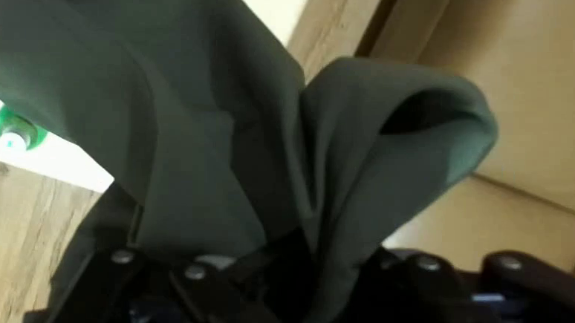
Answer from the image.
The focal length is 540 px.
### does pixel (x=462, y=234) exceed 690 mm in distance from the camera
yes

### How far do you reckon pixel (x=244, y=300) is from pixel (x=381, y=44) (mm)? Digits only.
1190

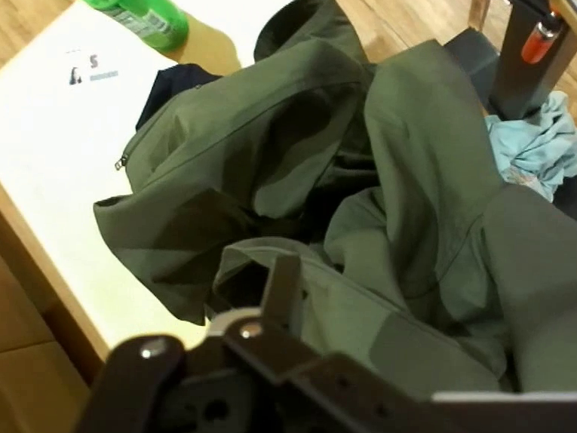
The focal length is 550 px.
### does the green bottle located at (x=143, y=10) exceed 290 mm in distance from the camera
yes

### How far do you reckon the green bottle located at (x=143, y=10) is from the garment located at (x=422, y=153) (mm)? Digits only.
468

